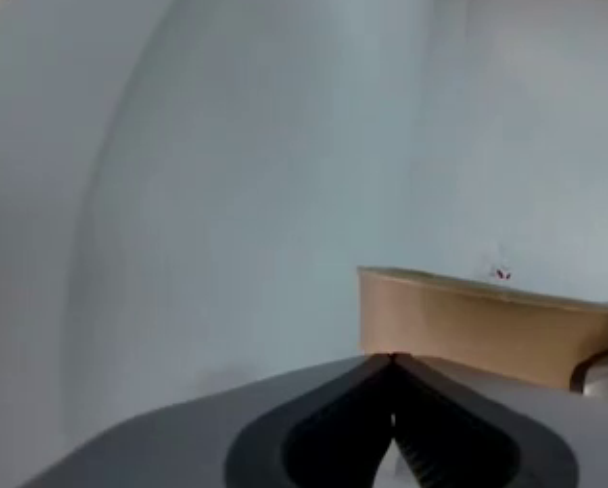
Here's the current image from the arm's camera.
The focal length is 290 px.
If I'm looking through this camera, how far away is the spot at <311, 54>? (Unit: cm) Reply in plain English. Looking through the camera, the spot at <311, 54> is about 31.9cm away.
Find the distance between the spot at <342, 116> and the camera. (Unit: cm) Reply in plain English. The camera sees the spot at <342, 116> at a depth of 42.7cm.
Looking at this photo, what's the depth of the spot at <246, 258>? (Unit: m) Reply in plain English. The spot at <246, 258> appears at a camera distance of 0.304m.
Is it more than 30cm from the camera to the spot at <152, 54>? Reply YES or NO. NO
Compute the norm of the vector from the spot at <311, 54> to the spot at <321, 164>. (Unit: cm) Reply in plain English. Measured in 3D, the distance from the spot at <311, 54> to the spot at <321, 164> is 14.7cm.
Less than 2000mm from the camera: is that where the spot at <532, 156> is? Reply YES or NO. YES
